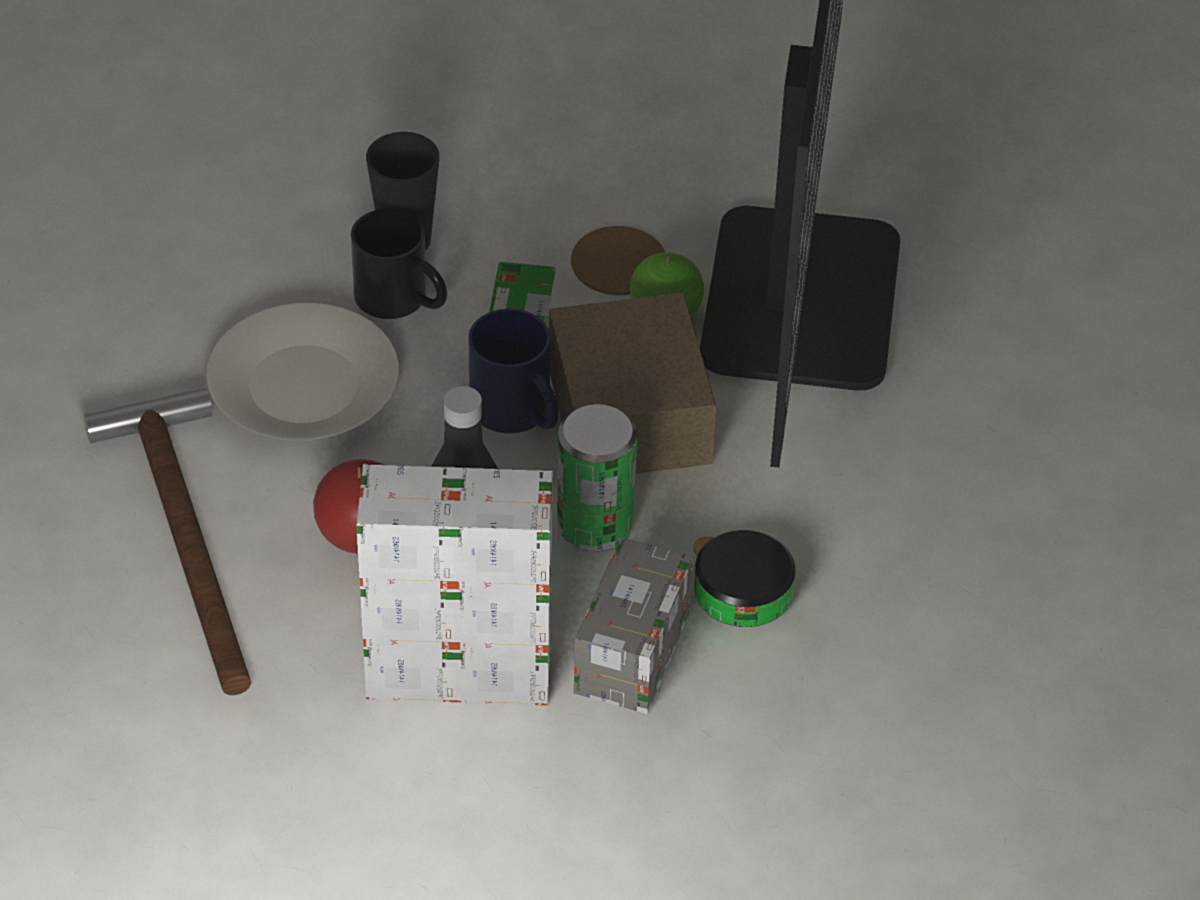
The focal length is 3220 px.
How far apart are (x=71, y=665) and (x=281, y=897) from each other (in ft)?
0.97

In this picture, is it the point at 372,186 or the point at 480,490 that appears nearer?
the point at 480,490

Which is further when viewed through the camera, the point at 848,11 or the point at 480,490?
the point at 848,11

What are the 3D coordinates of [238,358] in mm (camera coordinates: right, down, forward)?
(-325, -82, 2897)

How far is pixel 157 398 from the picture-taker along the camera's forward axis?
284.3cm

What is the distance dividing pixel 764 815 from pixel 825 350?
51.7 centimetres

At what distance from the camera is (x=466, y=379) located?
290.1 cm

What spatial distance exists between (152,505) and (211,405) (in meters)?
0.11

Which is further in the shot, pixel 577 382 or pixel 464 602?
pixel 577 382

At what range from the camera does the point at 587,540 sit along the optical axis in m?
2.75

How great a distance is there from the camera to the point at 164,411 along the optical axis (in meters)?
2.83

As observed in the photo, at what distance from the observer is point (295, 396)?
113.25 inches

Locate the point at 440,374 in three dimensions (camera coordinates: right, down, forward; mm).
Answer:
(-144, -68, 2904)

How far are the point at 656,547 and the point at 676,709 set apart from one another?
0.445ft

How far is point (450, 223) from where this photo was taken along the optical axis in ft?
9.97

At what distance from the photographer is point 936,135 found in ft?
10.29

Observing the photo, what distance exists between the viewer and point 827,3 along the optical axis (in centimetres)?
256.4
